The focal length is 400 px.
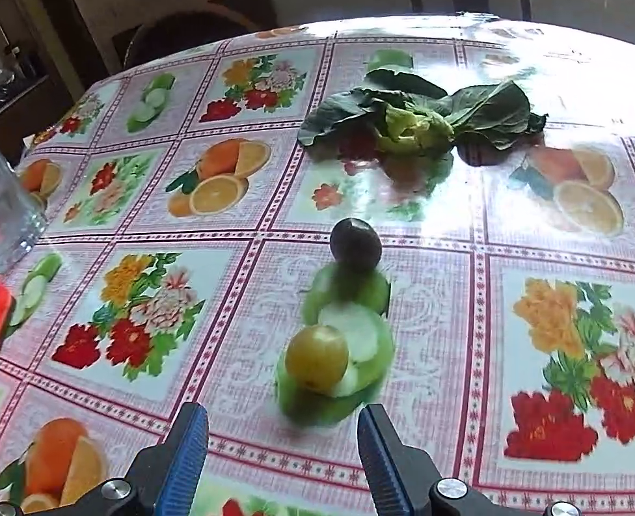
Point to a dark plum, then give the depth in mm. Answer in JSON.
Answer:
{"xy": [354, 245], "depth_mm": 191}

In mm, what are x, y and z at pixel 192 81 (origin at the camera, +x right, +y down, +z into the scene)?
(-127, -192, 384)

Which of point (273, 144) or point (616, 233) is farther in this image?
point (273, 144)

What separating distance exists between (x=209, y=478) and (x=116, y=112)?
41.3 cm

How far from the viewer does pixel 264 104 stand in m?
0.337

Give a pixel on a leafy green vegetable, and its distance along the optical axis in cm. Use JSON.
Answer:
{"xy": [419, 118], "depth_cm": 23.8}

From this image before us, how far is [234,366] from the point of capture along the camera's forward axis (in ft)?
0.581

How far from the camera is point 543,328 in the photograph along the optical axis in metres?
0.159

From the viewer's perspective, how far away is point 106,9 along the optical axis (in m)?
1.368

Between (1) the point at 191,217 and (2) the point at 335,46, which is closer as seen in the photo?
(1) the point at 191,217

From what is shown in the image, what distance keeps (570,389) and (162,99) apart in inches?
16.74

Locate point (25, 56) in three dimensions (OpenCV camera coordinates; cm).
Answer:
(-110.3, -85.0, 112.2)

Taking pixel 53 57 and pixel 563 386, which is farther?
pixel 53 57

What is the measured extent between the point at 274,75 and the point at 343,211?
0.195 meters

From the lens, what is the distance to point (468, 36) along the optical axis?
1.080 feet

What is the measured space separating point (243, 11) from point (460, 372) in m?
1.634

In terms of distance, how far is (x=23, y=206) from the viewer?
29.6 centimetres

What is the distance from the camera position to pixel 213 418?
0.160 metres

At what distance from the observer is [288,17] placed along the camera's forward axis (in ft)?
4.439

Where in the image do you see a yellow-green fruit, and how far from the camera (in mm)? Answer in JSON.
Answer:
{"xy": [316, 354], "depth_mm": 150}
